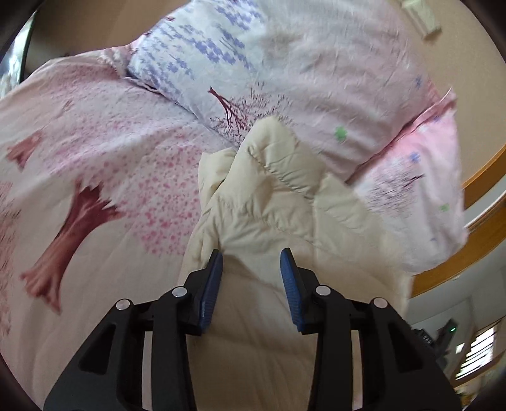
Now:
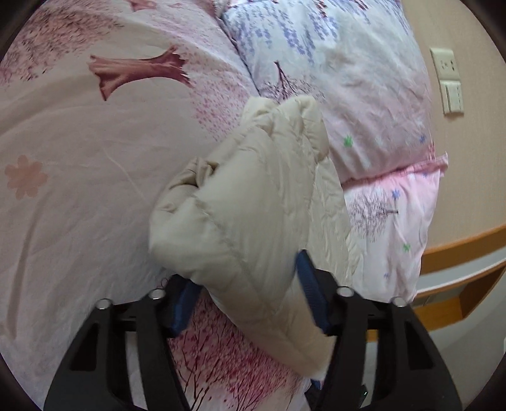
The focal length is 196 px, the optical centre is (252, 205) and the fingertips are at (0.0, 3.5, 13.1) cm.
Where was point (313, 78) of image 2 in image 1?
[262, 85]
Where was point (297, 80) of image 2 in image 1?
[245, 98]
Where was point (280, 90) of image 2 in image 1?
[234, 120]
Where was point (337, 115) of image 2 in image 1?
[314, 111]
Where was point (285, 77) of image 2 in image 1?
[230, 102]
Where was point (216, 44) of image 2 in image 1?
[134, 113]
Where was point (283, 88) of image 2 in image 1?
[235, 117]
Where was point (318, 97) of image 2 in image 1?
[281, 104]
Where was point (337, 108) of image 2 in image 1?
[309, 103]
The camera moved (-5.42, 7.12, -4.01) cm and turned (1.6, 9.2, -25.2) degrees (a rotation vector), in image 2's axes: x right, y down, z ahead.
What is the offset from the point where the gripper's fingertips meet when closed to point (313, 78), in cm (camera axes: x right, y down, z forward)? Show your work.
Same point in image 1: (262, 85)
Lens distortion: too large to triangulate
Estimated depth ≈ 23.9 cm
Right of the camera ≈ 9.2 cm
Down from the camera ≈ -19.2 cm
Offset = (right, down, depth) - fingertips = (9.2, -19.2, 23.9) - (0.0, 3.5, 13.1) = (9.2, -22.7, 10.8) cm
If I closed now, would that point be between the fingertips? no
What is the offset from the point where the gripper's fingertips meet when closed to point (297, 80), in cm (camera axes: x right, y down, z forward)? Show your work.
Same point in image 1: (245, 98)
Lens distortion: too large to triangulate
Estimated depth ≈ 24.3 cm
Right of the camera ≈ 6.7 cm
Down from the camera ≈ -18.6 cm
Offset = (right, down, depth) - fingertips = (6.7, -18.6, 24.3) - (0.0, 3.5, 13.1) = (6.7, -22.1, 11.2) cm
If I closed now, would that point be between the fingertips? no
